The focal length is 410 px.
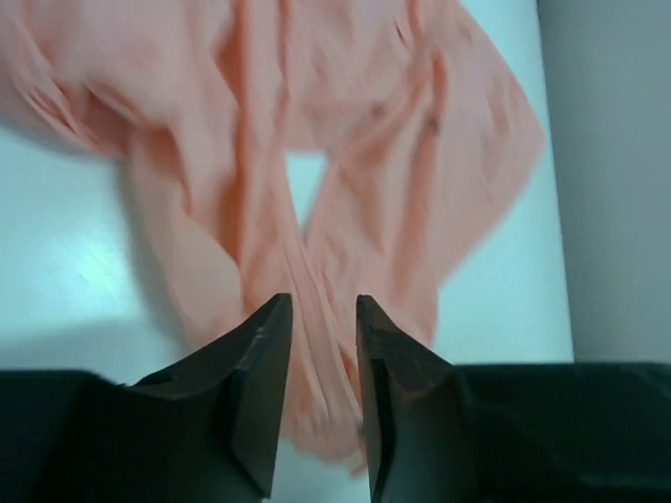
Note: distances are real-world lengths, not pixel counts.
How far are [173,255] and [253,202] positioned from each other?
6.4 centimetres

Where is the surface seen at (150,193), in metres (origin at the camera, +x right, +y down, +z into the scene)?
(-0.100, -0.034, 0.218)

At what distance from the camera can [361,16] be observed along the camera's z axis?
34.8 centimetres

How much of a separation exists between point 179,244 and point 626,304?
2.335ft

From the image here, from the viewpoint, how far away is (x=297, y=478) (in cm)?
29.2

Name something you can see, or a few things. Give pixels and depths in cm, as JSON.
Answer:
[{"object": "jacket", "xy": [367, 136], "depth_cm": 31.3}]

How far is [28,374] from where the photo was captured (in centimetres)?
3.5

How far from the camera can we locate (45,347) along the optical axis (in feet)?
0.668

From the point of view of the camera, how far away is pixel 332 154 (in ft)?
0.994

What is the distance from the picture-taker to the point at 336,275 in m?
0.302

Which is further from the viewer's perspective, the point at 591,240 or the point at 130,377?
the point at 591,240

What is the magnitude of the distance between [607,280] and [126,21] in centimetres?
74.9

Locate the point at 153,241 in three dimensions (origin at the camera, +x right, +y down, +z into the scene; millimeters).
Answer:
(-100, -8, 220)

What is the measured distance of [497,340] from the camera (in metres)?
0.486

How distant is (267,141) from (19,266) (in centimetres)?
15.4

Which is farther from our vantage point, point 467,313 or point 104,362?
point 467,313

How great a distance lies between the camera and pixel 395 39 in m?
0.360

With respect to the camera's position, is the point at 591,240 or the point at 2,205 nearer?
the point at 2,205
